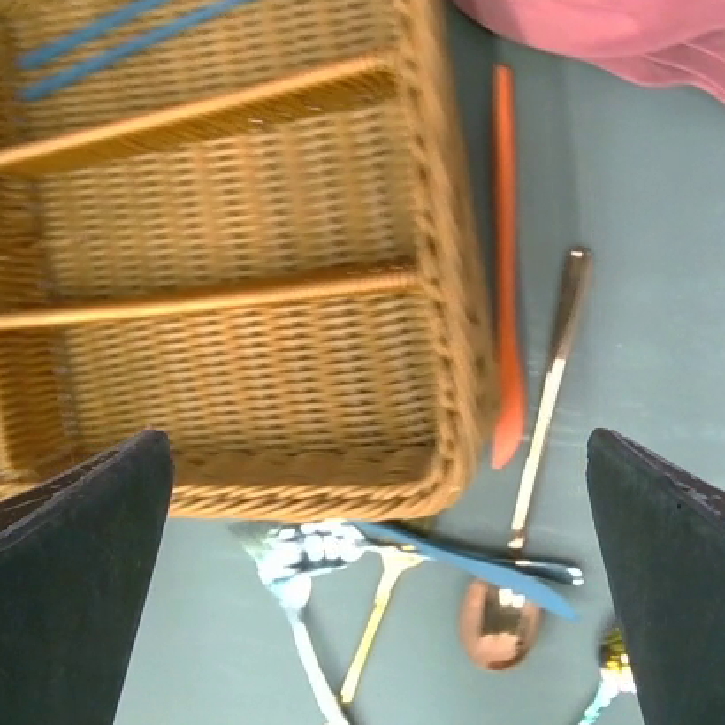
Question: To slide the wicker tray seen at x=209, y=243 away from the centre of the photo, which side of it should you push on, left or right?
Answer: Right.

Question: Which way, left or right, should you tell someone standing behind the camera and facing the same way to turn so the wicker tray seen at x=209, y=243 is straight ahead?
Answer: Left.

